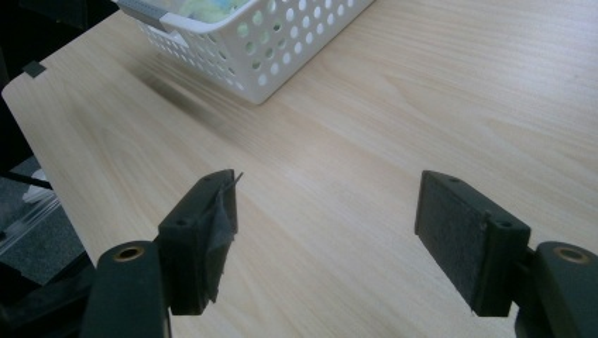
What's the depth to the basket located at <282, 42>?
Roughly 9.9 inches.
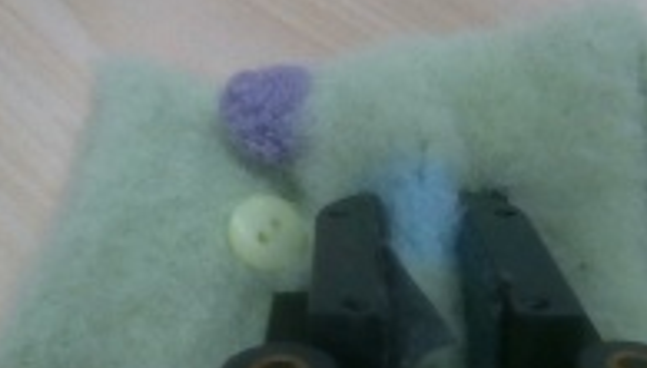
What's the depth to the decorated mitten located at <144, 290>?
Roughly 4.0 inches.
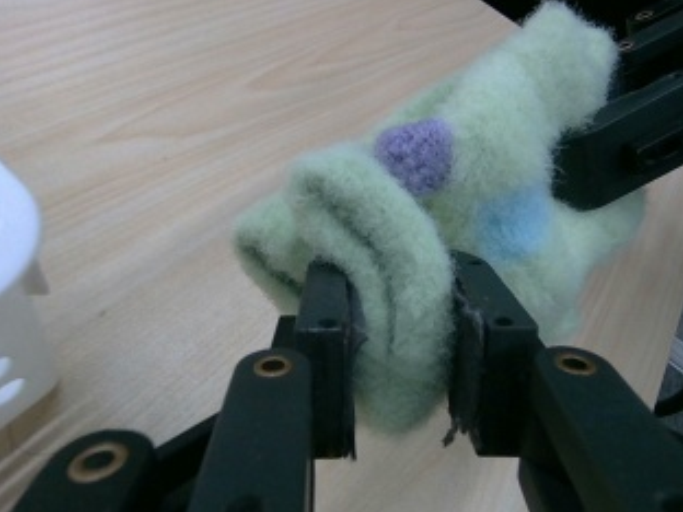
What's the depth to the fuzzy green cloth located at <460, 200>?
Roughly 4.0 inches.
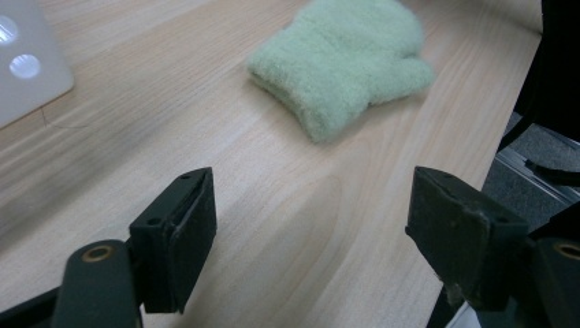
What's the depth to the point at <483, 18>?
Roughly 9.9 inches.
